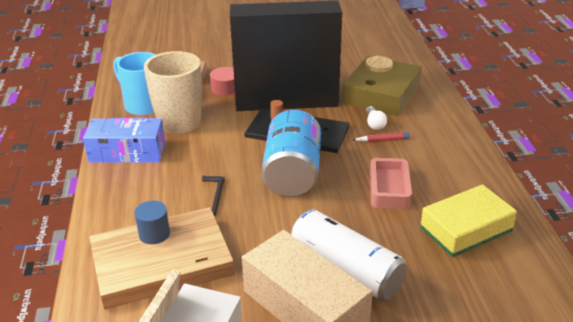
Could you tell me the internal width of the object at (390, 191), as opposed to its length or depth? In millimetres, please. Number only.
38
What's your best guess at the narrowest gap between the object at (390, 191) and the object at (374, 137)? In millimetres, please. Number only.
67
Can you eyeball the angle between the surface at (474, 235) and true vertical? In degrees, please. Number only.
1
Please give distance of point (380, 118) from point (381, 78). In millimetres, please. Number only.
107
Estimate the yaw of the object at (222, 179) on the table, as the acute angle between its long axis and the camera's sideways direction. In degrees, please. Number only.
86
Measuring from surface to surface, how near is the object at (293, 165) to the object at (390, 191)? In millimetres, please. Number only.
72
